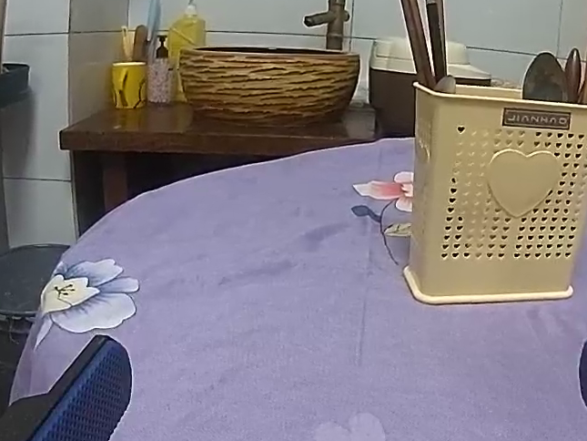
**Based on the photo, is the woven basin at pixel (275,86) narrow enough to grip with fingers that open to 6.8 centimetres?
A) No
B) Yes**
A

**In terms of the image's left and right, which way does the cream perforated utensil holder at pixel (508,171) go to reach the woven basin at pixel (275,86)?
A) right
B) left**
B

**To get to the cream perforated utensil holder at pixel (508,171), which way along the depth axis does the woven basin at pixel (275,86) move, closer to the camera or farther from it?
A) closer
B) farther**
A

